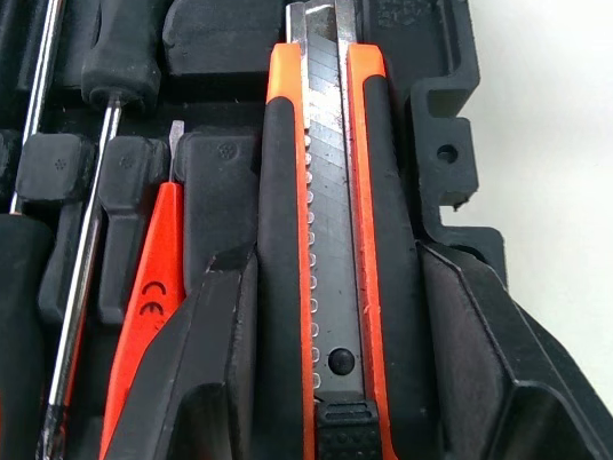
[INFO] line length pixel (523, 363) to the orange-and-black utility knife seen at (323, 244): 1.8 inches
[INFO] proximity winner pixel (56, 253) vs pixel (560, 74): pixel (56, 253)
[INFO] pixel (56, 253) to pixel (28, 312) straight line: 0.6 inches
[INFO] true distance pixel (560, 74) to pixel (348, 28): 3.1 inches
